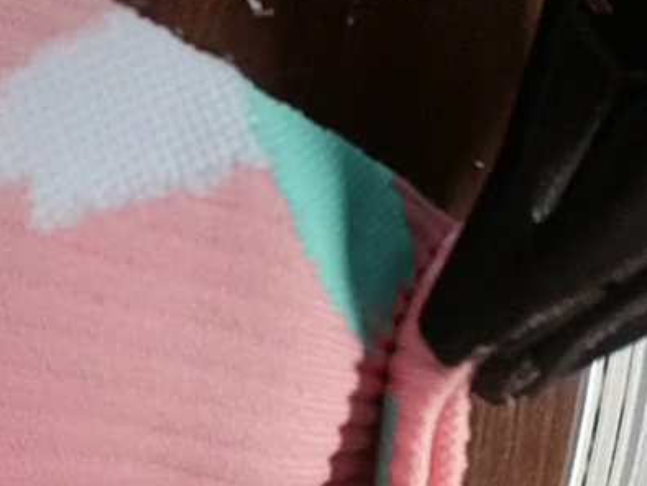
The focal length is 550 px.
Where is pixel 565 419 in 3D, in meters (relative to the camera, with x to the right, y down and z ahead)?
(0.074, 0.055, 0.154)

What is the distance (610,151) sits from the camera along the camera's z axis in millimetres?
62

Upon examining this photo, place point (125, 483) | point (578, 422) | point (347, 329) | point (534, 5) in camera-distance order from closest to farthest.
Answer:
point (125, 483) < point (347, 329) < point (534, 5) < point (578, 422)

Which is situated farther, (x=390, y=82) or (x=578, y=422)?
(x=578, y=422)

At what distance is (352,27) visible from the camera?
8.8 centimetres

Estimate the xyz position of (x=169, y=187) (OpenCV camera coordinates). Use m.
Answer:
(-0.019, -0.007, 0.067)

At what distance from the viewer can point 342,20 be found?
86 millimetres

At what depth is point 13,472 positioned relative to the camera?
0.183 feet

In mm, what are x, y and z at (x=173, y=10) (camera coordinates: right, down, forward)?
(-21, -30, 68)

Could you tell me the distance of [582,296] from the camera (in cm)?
6.5

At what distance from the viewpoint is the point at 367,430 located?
9.0cm

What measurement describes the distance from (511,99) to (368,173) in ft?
0.178

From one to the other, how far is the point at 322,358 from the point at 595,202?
0.150ft

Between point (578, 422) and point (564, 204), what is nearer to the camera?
point (564, 204)

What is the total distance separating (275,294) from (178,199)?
2.0 centimetres

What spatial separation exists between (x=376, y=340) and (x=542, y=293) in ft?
0.105

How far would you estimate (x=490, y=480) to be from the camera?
126mm

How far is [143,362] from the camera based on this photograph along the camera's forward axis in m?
0.066

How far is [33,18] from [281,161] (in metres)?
0.038

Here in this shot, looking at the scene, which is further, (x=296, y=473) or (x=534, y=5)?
(x=534, y=5)

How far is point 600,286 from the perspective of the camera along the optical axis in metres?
0.064

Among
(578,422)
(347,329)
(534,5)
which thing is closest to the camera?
(347,329)

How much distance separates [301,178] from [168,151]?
0.021 metres
